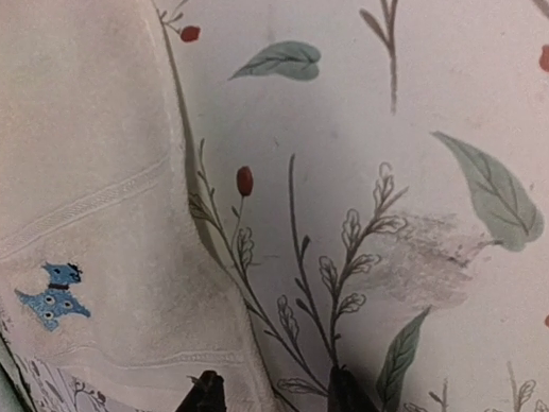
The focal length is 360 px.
Looking through the camera, the surface at [157, 254] is about 119 mm away.
Looking through the camera, the surface at [529, 379] is about 66 mm away.
Looking through the camera, the surface at [210, 306] is about 113 mm away.
Looking through the camera, the surface at [370, 273] is about 85 mm away.
Looking through the camera, the surface at [129, 210] is about 122 mm away.
Looking through the camera, the surface at [63, 129] is about 129 mm away.
The distance from the camera to the surface at [269, 14] is 86 mm.
The real-world distance between the surface at [210, 306] and the surface at [269, 14] is approximately 89 mm.
